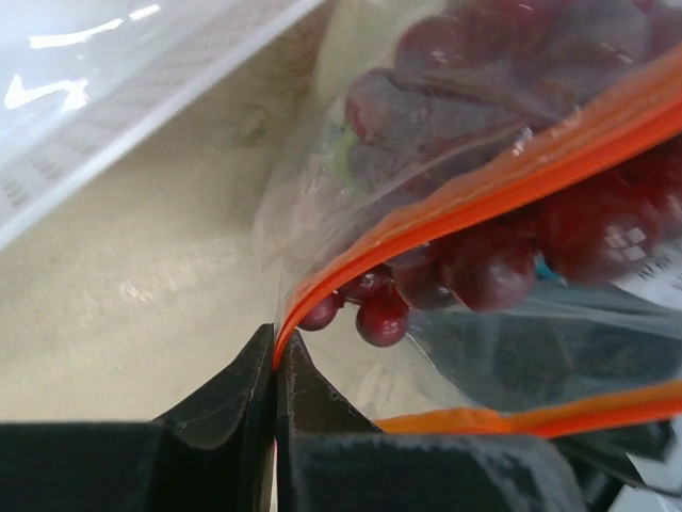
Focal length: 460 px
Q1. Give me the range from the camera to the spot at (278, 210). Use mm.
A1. about 305 mm

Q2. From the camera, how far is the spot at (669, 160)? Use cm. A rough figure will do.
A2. about 11 cm

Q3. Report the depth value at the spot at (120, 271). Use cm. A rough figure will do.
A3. about 25 cm

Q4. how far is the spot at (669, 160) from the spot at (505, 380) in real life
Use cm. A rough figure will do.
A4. about 19 cm

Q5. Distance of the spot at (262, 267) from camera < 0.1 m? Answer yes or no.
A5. no

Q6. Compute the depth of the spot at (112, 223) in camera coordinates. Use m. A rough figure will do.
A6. about 0.24 m

